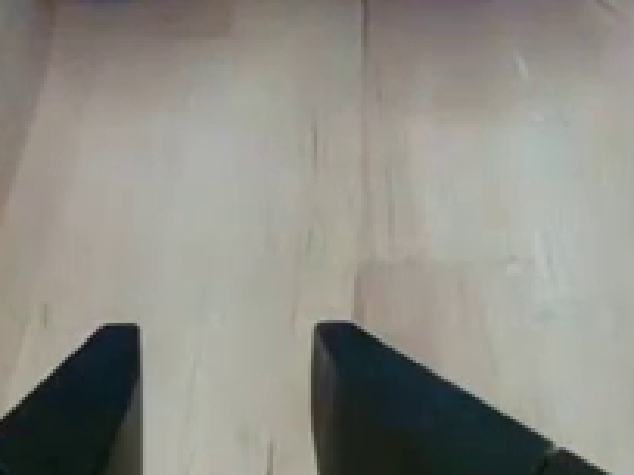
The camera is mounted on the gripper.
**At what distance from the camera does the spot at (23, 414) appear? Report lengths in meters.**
It's roughly 0.080 meters from the lens.

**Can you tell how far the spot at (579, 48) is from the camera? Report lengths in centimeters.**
The camera is 34.8 centimeters from the spot at (579, 48).

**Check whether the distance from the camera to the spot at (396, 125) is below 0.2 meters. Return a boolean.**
False

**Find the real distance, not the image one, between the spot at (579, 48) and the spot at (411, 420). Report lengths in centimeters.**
Approximately 28.7 centimeters.

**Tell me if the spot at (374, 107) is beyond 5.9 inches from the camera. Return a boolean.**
True

